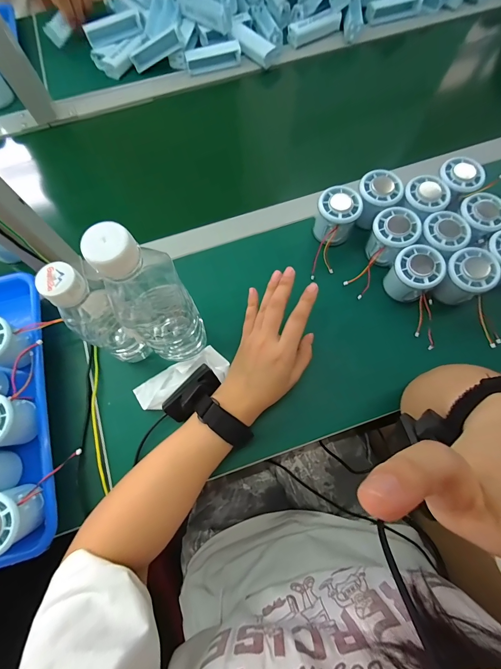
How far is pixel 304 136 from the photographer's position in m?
1.406

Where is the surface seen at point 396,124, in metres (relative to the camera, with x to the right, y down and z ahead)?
(0.589, -0.845, 1.223)

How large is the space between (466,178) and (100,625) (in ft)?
2.008

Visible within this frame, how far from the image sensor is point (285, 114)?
1350 millimetres

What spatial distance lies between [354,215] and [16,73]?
1.830 feet

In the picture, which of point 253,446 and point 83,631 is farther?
point 253,446

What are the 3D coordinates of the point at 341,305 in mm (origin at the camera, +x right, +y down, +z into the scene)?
(123, -38, 409)

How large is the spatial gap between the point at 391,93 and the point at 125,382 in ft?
4.570

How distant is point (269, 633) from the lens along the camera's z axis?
0.267 meters

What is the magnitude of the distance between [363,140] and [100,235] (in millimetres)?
1501

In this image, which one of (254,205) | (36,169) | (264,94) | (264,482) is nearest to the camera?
(264,482)

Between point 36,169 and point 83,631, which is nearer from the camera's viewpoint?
point 83,631

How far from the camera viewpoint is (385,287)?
16.39 inches

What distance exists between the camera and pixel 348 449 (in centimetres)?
46.0

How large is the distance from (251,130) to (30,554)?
1.724 m

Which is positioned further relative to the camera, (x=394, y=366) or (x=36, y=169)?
(x=36, y=169)

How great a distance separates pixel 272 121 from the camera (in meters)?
1.405

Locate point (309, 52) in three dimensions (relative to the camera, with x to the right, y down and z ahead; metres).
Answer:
(0.114, -0.547, 0.589)

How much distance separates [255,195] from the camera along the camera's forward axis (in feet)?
5.694

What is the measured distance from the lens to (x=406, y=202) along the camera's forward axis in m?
0.403

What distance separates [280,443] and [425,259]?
27.8 centimetres

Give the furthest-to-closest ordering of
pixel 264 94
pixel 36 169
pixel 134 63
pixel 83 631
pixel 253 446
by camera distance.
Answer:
pixel 264 94 → pixel 36 169 → pixel 134 63 → pixel 253 446 → pixel 83 631

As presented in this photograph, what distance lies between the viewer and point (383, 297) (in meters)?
0.412
